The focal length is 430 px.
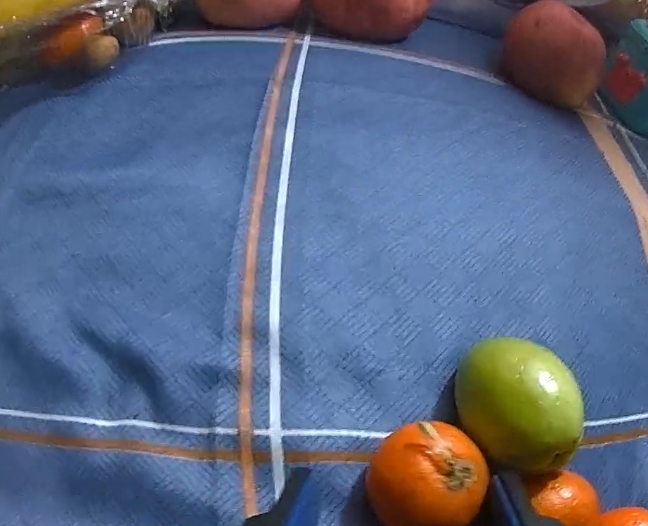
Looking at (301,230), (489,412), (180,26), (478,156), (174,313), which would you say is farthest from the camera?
(180,26)

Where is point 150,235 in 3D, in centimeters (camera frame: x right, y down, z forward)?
(-6.7, -1.3, 15.8)

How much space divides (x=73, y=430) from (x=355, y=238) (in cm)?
12.3

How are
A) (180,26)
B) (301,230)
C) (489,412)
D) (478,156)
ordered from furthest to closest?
1. (180,26)
2. (478,156)
3. (301,230)
4. (489,412)

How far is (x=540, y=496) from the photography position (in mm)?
100

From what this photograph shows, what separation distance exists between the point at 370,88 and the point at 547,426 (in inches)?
7.47

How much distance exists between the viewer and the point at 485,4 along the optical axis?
0.942 ft

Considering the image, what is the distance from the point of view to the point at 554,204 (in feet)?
0.65

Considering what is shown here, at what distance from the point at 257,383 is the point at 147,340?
0.04 m

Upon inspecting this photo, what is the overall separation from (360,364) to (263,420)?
0.123ft

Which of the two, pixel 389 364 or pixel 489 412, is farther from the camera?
pixel 389 364

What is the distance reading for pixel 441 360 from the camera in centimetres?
14.5

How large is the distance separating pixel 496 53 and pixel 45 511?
1.216 ft

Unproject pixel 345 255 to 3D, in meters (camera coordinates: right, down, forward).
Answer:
(0.008, -0.003, 0.163)

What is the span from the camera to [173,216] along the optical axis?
0.536 ft

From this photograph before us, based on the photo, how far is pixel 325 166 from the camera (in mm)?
186

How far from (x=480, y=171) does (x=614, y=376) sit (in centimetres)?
11.6

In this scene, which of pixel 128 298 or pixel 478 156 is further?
pixel 478 156

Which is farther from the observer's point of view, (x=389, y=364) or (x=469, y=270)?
(x=469, y=270)

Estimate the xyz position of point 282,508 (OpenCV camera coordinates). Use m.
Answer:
(-0.012, 0.058, 0.092)

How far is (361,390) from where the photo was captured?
0.14 meters

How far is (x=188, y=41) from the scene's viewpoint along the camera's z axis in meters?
0.23

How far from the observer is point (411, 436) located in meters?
0.11
